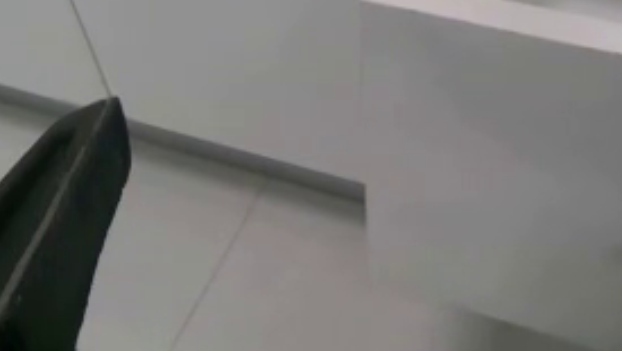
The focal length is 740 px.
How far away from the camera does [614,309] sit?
1.270 feet

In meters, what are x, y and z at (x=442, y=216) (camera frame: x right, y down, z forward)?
(0.068, 0.021, 0.380)

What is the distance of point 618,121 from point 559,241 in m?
0.091

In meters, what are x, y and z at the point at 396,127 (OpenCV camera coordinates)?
(0.039, -0.022, 0.340)

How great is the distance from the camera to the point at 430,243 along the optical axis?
1.320ft

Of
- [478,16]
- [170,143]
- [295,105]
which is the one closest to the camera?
[478,16]

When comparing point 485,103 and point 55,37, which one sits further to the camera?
point 55,37

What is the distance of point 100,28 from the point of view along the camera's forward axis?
784 millimetres

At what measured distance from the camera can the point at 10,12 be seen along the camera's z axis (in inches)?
32.60

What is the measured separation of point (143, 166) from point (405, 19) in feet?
2.491

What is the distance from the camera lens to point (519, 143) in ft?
1.045

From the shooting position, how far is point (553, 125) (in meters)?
0.303

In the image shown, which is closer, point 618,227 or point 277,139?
point 618,227

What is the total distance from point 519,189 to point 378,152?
0.069 meters

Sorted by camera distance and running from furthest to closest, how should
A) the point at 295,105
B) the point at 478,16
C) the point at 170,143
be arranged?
the point at 170,143 → the point at 295,105 → the point at 478,16

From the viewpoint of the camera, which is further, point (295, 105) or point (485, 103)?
point (295, 105)

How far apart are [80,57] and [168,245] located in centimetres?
24.9

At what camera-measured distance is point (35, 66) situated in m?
0.898

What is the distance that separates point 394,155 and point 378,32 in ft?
0.251

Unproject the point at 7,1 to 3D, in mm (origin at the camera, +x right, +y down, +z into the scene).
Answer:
(-330, -190, 814)

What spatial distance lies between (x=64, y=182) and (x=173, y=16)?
647mm

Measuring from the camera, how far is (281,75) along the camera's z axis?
730mm

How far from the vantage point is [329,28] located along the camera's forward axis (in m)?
0.653
